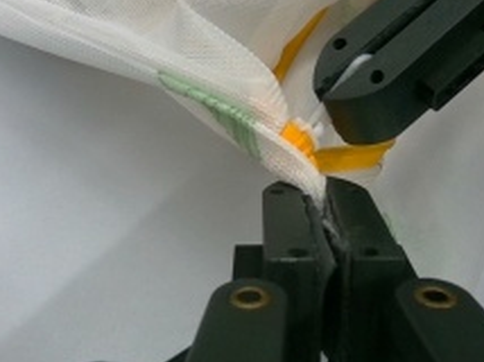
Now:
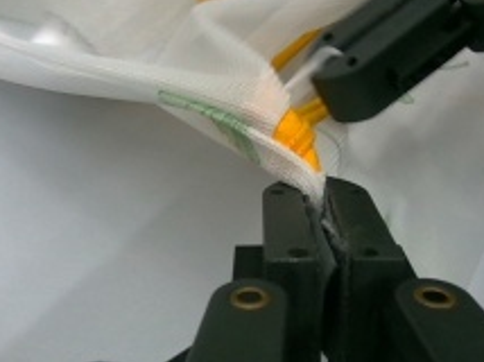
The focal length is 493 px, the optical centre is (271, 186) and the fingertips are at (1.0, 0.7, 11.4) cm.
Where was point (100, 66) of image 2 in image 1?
[94, 31]
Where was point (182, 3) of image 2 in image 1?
out of view
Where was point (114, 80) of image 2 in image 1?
[110, 50]
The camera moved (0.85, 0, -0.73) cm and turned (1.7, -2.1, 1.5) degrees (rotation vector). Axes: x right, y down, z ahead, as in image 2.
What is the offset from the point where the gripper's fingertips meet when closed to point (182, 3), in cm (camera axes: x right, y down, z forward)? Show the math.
In image 1: out of view, so can't triangulate
Estimated depth ≈ 19.5 cm
Right of the camera = (x - centre x) * depth / focal length = (182 - 271) * 19.5 / 493 = -3.5 cm
Down from the camera = (y - centre y) * depth / focal length = (3 - 186) * 19.5 / 493 = -7.2 cm
Offset = (right, down, depth) - fingertips = (-3.5, -7.2, 19.5) - (1.0, 0.7, 11.4) = (-4.5, -7.9, 8.1) cm
If I closed now, would that point be between the fingertips? no
